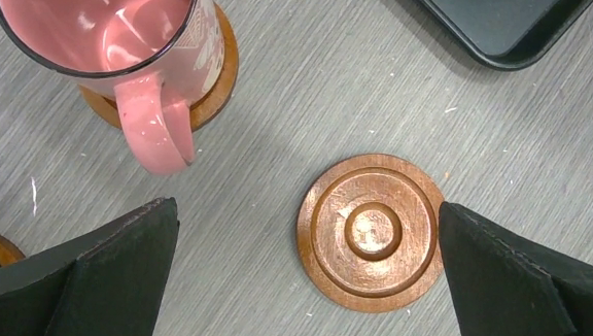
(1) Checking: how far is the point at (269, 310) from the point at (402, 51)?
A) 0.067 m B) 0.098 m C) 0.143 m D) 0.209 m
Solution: D
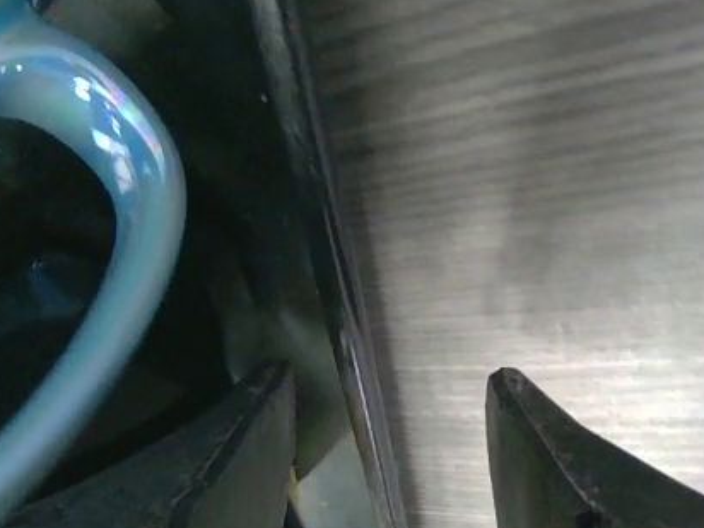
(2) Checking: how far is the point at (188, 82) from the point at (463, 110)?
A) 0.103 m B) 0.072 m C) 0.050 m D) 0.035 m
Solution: C
